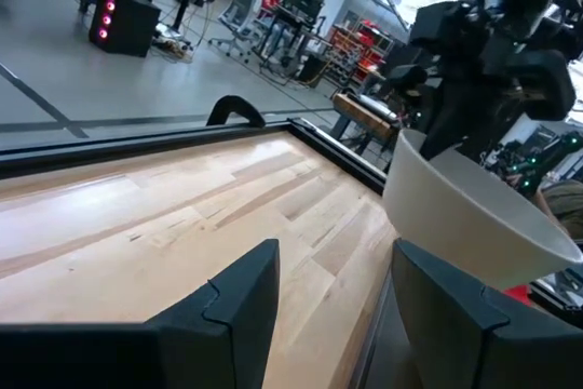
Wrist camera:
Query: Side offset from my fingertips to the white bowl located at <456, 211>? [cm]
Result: Estimate: 9 cm to the right.
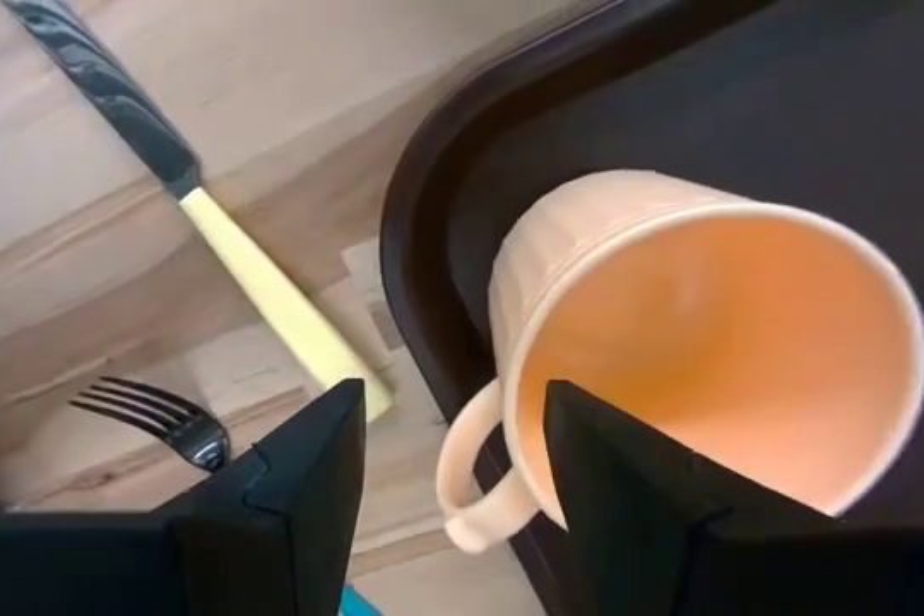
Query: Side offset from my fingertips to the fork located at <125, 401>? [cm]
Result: Estimate: 13 cm to the left.
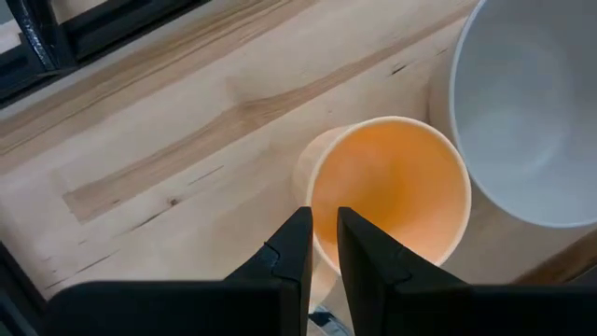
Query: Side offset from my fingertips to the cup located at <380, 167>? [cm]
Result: Estimate: 5 cm to the right.
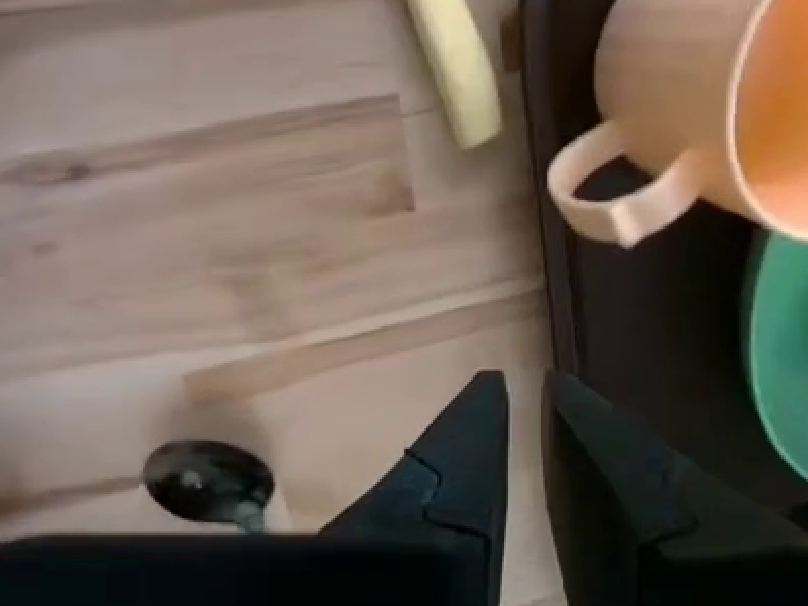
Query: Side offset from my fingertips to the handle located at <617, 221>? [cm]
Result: Estimate: 3 cm to the right.
